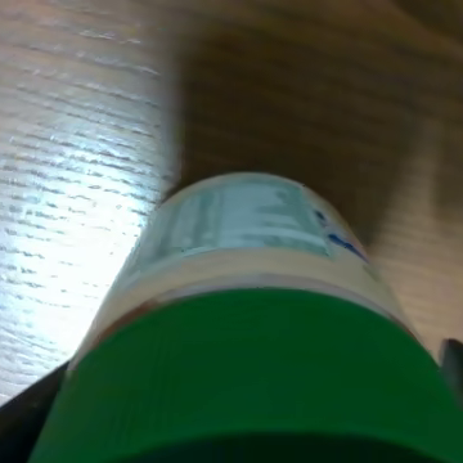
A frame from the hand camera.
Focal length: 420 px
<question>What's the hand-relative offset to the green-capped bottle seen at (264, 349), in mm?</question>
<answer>1 right; 35 up; 30 back</answer>
